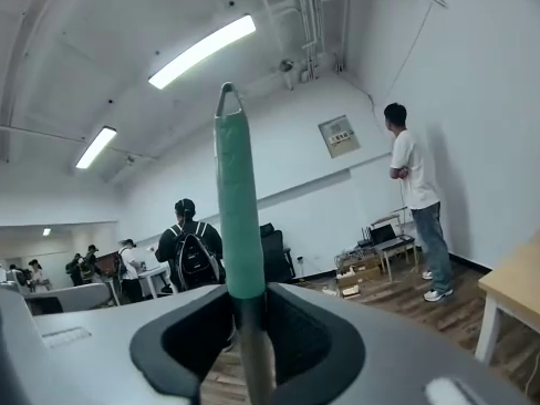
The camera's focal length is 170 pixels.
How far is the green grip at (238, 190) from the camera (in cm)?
9.9
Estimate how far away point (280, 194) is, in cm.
259.3
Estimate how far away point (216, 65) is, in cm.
195.0
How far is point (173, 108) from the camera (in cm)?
248.2
